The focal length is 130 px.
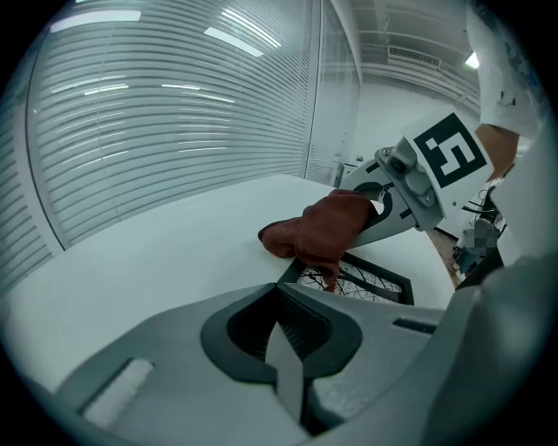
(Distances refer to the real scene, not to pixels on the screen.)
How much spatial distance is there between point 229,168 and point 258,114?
0.252m

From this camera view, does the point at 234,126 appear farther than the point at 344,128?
No

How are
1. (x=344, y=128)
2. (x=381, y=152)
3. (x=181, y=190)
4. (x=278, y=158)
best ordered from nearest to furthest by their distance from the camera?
(x=381, y=152) → (x=181, y=190) → (x=278, y=158) → (x=344, y=128)

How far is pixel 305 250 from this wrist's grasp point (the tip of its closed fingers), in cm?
4.4

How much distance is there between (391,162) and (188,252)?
285mm

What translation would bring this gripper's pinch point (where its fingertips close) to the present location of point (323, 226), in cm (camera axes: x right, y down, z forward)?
(4.1, -4.8, 2.9)

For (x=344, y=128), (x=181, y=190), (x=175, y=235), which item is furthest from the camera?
(x=344, y=128)

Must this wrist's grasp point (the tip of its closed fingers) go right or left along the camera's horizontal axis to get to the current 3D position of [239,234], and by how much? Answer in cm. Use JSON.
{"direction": "left", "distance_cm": 7.4}

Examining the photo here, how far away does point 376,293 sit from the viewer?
0.420 feet

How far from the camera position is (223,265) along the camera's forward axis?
15.6cm

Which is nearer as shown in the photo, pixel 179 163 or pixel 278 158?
pixel 179 163

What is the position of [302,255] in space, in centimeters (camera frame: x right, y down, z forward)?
(2.7, 3.9, 14.7)

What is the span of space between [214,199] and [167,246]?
0.651ft

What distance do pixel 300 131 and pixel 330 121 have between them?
21.75 inches

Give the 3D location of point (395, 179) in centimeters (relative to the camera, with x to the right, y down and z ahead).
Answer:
(13.2, -4.8, 11.7)

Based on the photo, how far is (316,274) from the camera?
15.0 cm

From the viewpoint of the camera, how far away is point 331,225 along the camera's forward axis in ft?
0.444

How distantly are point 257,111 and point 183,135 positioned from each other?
11.93 inches

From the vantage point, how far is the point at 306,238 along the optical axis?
0.465 ft

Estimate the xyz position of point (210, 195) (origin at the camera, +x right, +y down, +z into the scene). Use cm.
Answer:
(-20.8, -8.0, 37.2)

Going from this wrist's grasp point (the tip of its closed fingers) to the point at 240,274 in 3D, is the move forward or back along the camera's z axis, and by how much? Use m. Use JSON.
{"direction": "forward", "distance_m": 0.037}

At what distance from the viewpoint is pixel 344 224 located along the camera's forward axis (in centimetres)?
13.2

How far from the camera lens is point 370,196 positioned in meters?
0.157

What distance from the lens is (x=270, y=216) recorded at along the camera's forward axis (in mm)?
279

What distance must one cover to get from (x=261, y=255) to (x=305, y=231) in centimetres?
7.3

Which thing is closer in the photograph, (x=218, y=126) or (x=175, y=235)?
(x=175, y=235)

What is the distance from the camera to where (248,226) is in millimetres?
239
